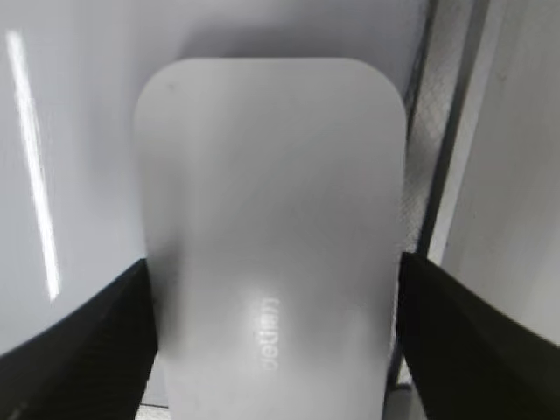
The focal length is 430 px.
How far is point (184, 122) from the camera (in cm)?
9.7
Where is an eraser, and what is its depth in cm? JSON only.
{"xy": [272, 237], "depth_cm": 10.1}
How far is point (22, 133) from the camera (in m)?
0.149
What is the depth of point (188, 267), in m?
0.106
